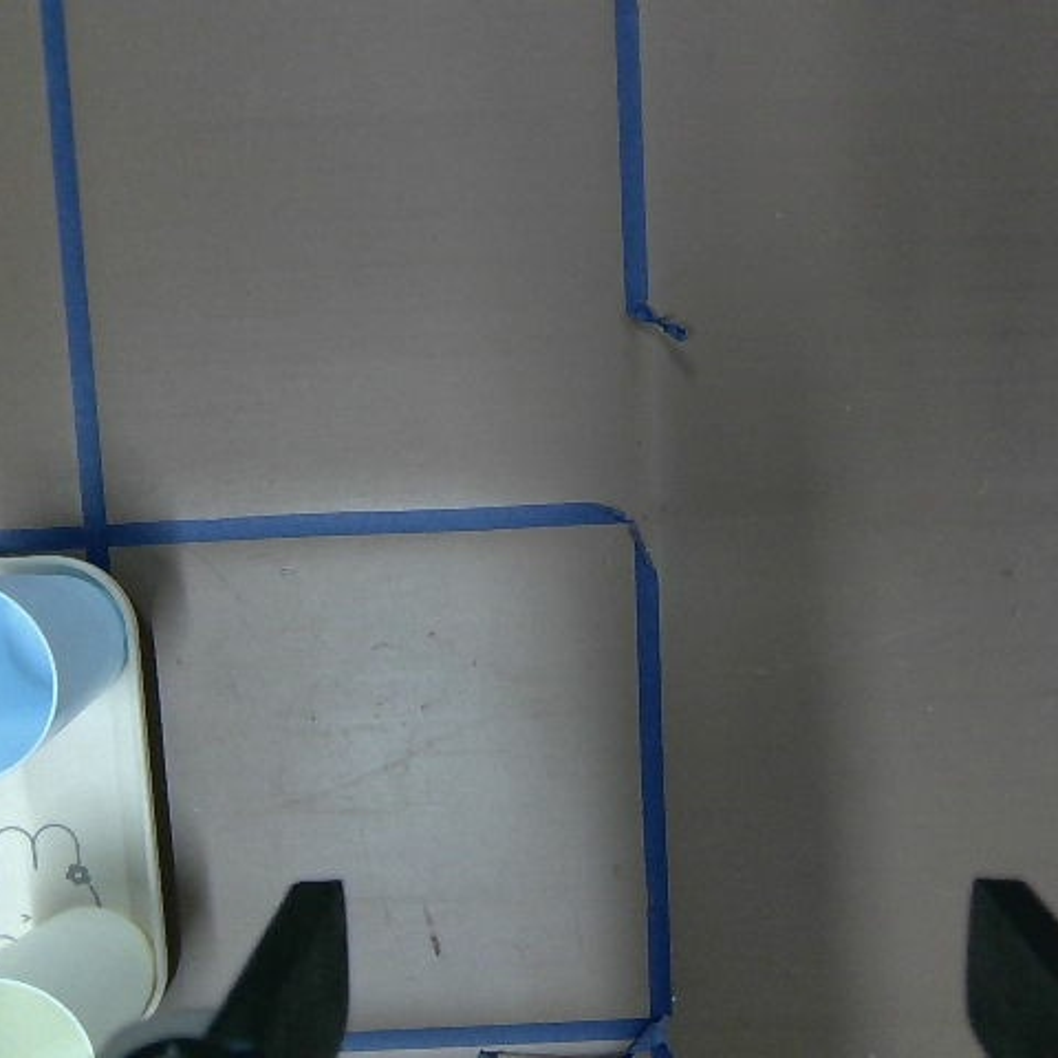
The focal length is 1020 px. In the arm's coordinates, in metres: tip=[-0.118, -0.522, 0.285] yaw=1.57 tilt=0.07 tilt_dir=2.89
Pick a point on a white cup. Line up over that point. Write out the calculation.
White cup: pixel (76, 979)
Spot straight below the gripper: (610, 630)
Error right in the picture ≈ -0.213 m
Error up in the picture ≈ -0.125 m
Picture right, in the arm's axes = (cos(yaw), sin(yaw)) = (cos(1.57), sin(1.57)) = (0.001, 1.000)
Picture up, in the arm's axes = (-sin(yaw), cos(yaw)) = (-1.000, 0.001)
Move = error right × picture right + error up × picture up = -0.213 × (0.001, 1.000) + (-0.125) × (-1.000, 0.001) = (0.125, -0.213) m
Target = tip + move = (-0.118, -0.522) + (0.125, -0.213) = (0.007, -0.735) m
Length of the move = √(0.125² + (-0.213)²) = 0.247 m
Lined up to begin with (within 0.02 m)? 0.247 ≥ 0.02, so no
